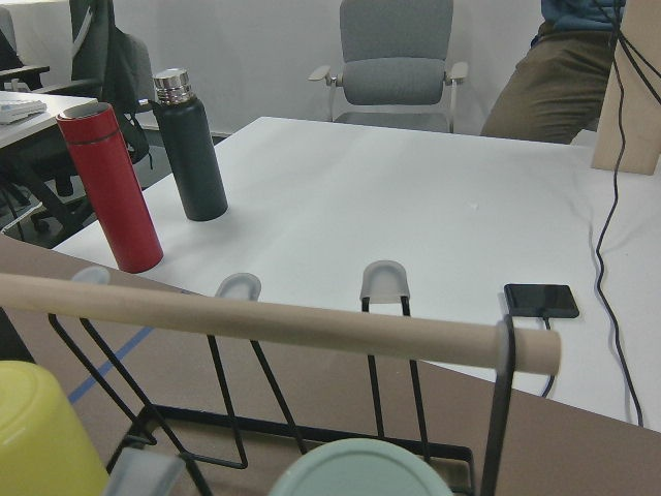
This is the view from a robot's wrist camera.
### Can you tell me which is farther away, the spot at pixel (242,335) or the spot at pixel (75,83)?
The spot at pixel (75,83) is more distant.

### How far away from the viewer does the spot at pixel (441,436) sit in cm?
It's 31.7cm away.

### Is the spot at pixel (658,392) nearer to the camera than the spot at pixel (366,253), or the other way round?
That's the spot at pixel (658,392).

